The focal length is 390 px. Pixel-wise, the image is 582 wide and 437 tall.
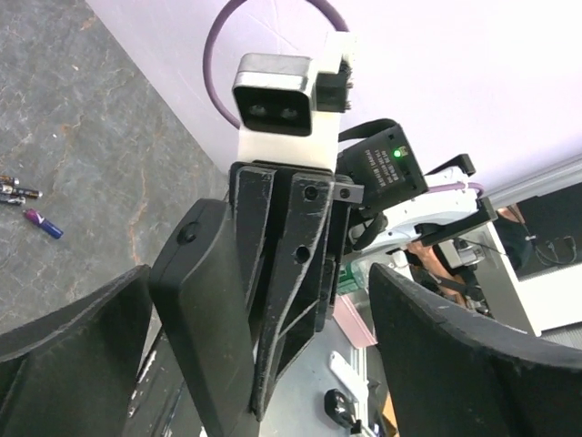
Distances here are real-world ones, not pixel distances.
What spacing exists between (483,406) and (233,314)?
7.7 cm

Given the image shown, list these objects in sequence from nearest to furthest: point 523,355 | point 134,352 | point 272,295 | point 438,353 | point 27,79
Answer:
point 523,355, point 438,353, point 134,352, point 272,295, point 27,79

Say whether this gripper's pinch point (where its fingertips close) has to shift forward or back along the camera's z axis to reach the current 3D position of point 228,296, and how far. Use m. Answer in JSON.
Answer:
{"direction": "back", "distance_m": 0.027}

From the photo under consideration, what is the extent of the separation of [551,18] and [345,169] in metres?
0.572

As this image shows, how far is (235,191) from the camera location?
217 mm

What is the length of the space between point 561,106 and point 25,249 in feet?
2.765

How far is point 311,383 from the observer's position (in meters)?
0.777

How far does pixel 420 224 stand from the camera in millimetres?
554

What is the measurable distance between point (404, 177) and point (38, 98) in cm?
46.9

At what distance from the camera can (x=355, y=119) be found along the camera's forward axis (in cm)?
76.0

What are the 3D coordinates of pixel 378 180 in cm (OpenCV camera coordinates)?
(6.2, -2.7, 28.8)

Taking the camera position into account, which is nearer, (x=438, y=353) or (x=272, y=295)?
(x=438, y=353)

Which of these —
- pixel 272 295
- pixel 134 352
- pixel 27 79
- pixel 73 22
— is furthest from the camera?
pixel 73 22

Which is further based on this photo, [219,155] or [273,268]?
[219,155]

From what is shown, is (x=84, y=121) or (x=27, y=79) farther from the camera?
(x=84, y=121)

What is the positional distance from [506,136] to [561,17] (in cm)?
19.8

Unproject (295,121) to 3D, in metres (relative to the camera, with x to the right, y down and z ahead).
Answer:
(0.002, -0.053, 0.216)

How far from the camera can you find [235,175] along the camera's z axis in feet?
0.724

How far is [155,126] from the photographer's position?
2.219 feet

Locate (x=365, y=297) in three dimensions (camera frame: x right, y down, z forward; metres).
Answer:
(0.190, 0.205, 1.036)

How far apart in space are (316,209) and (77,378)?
0.474 ft

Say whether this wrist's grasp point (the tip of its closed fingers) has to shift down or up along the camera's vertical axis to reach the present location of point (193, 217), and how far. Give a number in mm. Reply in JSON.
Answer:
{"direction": "up", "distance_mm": 19}

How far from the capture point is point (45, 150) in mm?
462

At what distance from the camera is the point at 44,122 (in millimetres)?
476

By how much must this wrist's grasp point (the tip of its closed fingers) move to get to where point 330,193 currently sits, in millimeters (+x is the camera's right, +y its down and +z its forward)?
(33, -32, 60)

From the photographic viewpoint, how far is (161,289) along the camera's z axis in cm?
9.5

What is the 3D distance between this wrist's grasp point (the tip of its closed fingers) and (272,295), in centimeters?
5.2
